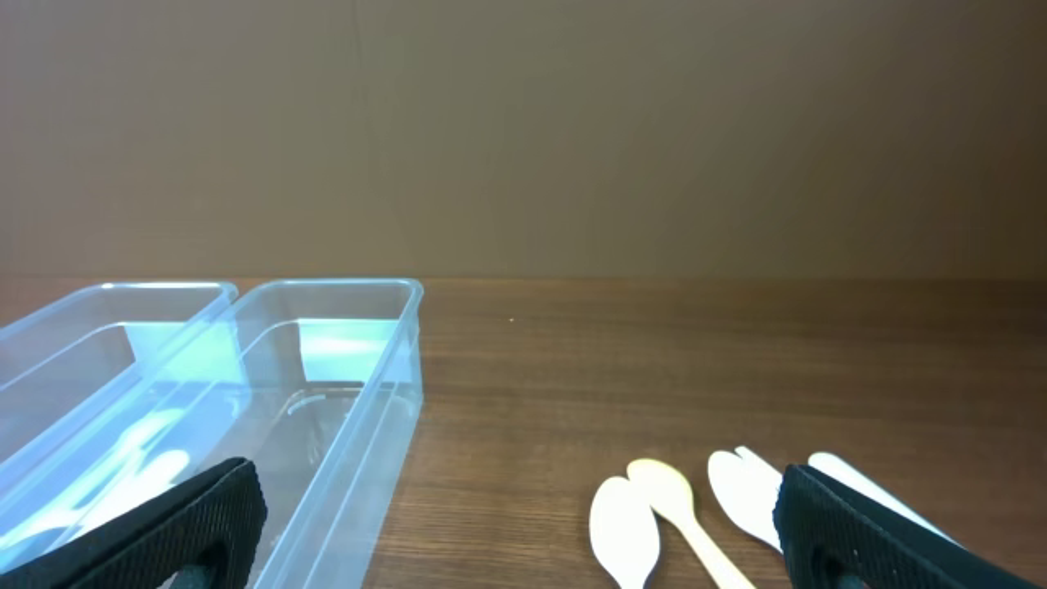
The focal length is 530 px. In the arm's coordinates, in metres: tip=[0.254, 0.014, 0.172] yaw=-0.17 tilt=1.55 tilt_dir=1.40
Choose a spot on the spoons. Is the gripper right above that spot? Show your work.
Spoons: pixel (687, 508)
Spot straight below the gripper: below the picture
Error right in the picture ≈ 0.092 m
Error up in the picture ≈ 0.155 m
Picture right, in the arm's axes = (cos(yaw), sin(yaw)) = (cos(-0.17), sin(-0.17)) = (0.986, -0.169)
Picture up, in the arm's axes = (-sin(yaw), cos(yaw)) = (0.169, 0.986)
Move = error right × picture right + error up × picture up = 0.092 × (0.986, -0.169) + 0.155 × (0.169, 0.986) = (0.117, 0.137) m
New position = tip + move = (0.254, 0.014) + (0.117, 0.137) = (0.371, 0.151) m
Distance to move = √(0.117² + 0.137²) = 0.180 m
Lined up (within 0.02 m)? 0.180 ≥ 0.02, so no
